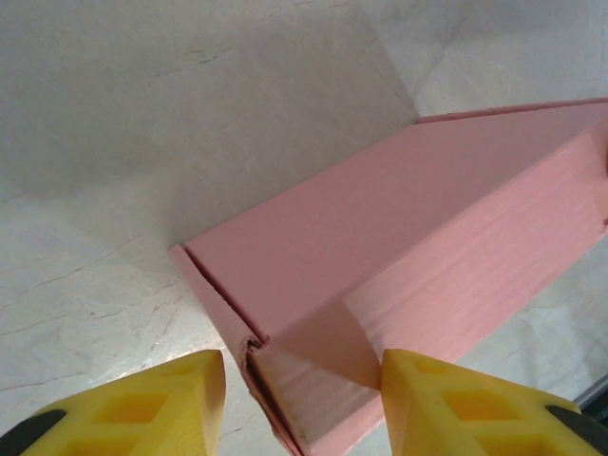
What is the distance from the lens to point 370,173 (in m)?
0.158

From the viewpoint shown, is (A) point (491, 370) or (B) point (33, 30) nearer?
(B) point (33, 30)

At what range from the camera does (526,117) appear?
144 millimetres

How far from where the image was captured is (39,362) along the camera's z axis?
0.488 ft

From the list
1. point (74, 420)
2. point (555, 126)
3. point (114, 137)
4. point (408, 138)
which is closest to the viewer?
point (74, 420)

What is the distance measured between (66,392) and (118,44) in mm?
144

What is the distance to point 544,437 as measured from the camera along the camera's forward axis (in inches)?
2.18

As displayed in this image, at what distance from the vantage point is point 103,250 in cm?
15.2

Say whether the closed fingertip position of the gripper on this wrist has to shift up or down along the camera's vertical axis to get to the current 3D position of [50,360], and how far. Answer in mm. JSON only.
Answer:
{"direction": "down", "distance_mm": 18}

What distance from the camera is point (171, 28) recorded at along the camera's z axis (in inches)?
5.91

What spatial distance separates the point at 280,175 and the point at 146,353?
10.3 cm

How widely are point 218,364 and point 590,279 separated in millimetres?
366

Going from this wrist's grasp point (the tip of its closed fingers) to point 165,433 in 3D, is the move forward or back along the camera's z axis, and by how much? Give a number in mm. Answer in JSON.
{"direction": "back", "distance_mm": 36}

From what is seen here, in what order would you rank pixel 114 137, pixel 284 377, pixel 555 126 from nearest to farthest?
pixel 284 377 → pixel 555 126 → pixel 114 137

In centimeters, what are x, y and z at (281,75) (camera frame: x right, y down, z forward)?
(-0.8, -7.2, 17.3)

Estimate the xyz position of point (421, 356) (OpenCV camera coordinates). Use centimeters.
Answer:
(2.8, 2.9, 8.4)

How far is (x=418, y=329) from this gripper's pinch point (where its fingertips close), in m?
0.033

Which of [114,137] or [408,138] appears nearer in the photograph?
[114,137]

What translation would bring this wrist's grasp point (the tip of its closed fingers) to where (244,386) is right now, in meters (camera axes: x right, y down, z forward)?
(-0.029, 0.046, 0.099)

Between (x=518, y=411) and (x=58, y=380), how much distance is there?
0.548ft

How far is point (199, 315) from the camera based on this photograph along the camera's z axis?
0.175 m

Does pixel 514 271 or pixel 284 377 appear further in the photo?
pixel 514 271

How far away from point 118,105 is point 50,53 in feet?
0.089

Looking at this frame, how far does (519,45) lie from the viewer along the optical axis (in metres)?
0.239

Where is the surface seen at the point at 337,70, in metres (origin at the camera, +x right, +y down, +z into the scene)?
(0.020, -0.079, 0.186)

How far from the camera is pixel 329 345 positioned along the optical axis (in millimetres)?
86

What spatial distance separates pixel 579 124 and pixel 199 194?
14.4cm
